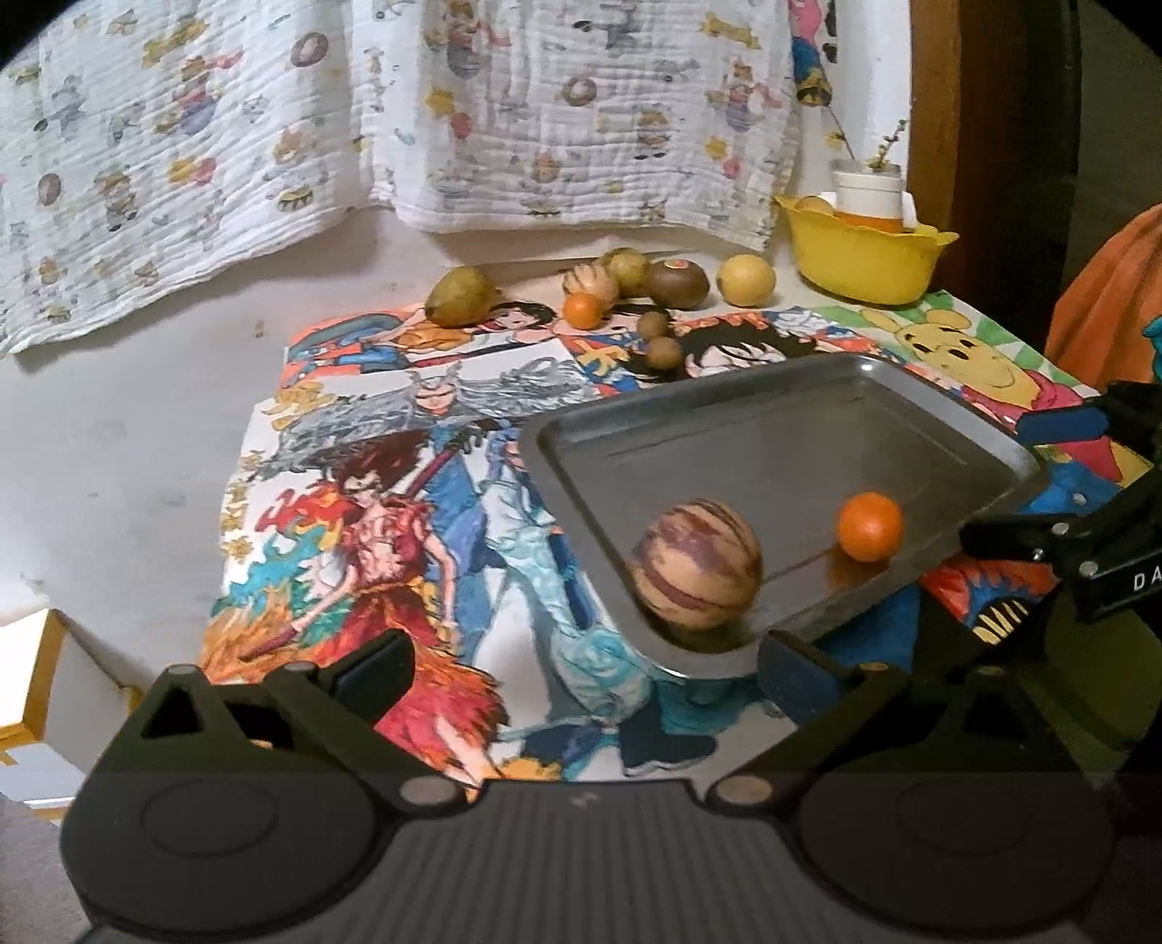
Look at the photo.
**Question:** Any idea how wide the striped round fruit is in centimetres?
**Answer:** Probably around 4.9 centimetres.

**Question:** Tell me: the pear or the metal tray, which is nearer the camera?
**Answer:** That's the metal tray.

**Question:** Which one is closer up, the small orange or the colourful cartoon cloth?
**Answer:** The small orange is nearer.

